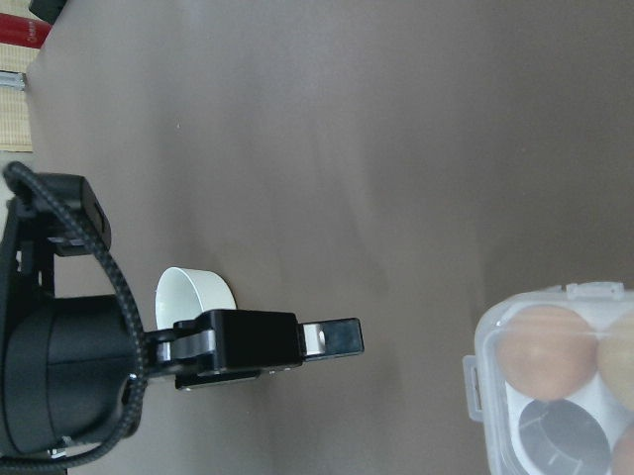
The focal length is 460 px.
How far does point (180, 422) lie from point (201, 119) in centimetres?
40.2

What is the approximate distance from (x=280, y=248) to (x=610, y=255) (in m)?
0.267

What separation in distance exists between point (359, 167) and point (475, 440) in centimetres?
20.2

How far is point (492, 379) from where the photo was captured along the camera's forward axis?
0.714ft

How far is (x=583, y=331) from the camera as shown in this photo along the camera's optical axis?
0.638ft

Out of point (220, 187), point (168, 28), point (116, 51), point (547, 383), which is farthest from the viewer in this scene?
point (116, 51)

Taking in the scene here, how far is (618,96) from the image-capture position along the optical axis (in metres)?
0.219

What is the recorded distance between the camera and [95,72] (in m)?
0.766

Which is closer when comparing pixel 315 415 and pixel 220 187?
pixel 315 415

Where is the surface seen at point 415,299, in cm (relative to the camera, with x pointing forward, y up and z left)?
(31.6, -4.4, -6.7)

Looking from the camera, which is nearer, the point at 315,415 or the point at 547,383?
the point at 547,383

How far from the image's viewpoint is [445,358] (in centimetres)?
30.2

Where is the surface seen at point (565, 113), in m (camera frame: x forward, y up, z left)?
(0.237, 0.064, -0.128)

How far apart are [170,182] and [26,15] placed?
2.561ft

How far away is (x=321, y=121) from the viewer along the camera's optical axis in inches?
14.64

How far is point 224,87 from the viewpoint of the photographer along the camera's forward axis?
0.475 m

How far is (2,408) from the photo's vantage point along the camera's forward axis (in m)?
0.194

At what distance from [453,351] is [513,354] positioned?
0.297 feet

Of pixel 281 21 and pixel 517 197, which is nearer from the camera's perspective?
pixel 517 197

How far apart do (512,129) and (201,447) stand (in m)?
0.527

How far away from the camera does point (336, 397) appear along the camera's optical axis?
38.5cm

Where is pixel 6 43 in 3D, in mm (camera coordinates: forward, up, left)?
(1047, 445, 717)

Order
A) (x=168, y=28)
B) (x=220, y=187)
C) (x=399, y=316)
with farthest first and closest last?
(x=168, y=28) → (x=220, y=187) → (x=399, y=316)
